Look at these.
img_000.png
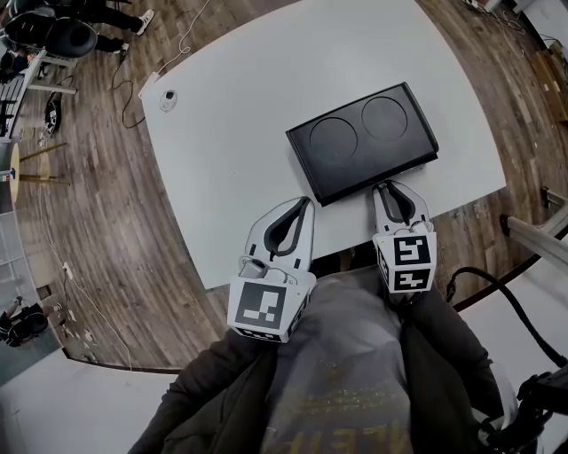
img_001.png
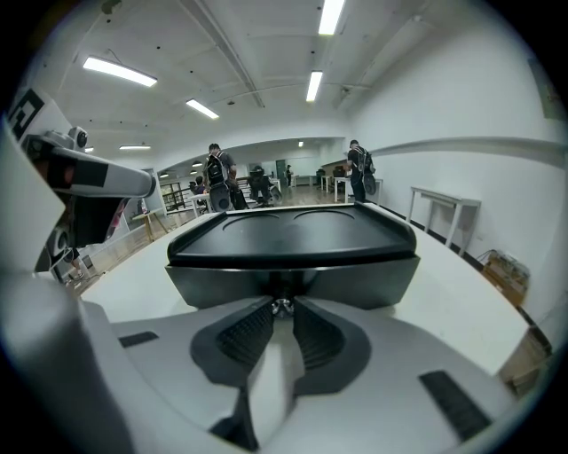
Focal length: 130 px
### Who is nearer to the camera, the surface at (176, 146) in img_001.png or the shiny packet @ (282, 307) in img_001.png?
shiny packet @ (282, 307) in img_001.png

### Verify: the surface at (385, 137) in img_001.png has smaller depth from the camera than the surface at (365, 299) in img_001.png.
No.

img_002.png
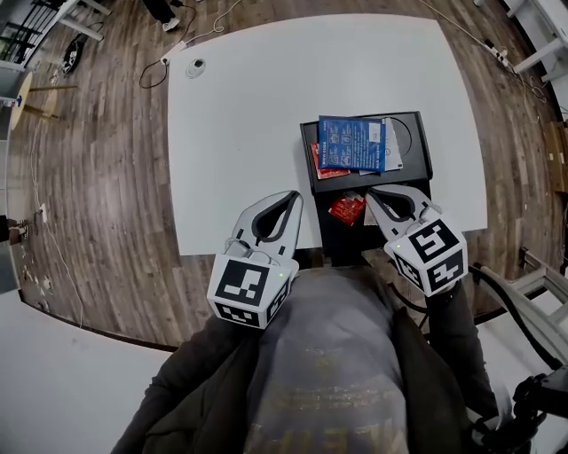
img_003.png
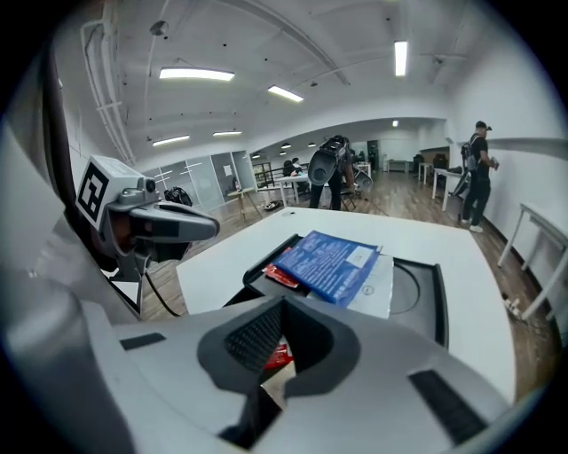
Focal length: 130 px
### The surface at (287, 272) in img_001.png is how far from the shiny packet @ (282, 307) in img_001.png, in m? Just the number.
0.03

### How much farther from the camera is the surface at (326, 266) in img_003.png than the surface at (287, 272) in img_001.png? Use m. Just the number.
0.04

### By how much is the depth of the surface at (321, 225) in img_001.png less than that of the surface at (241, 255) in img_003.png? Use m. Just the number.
0.23

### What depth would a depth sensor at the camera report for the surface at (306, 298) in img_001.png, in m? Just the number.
0.10

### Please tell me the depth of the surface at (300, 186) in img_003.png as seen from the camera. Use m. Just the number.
3.52

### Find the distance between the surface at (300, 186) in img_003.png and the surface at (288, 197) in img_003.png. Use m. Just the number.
0.55

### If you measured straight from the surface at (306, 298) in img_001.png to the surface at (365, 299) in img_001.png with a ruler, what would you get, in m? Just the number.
0.07

